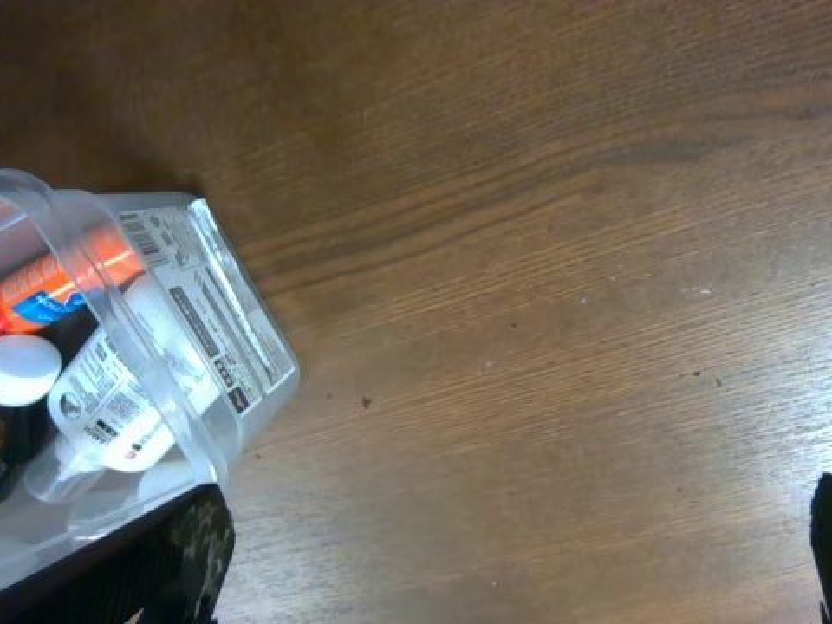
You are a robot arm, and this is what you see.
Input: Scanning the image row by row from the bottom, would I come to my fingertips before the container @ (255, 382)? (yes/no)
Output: yes
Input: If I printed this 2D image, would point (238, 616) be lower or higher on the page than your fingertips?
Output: lower
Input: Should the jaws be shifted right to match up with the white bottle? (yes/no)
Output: no
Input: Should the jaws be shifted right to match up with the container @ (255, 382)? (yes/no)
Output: no
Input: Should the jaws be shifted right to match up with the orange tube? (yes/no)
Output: no
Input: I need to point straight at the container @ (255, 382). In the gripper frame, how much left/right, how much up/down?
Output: left: 0.107 m / down: 0.059 m
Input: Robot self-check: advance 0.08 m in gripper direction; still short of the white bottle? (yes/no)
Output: yes
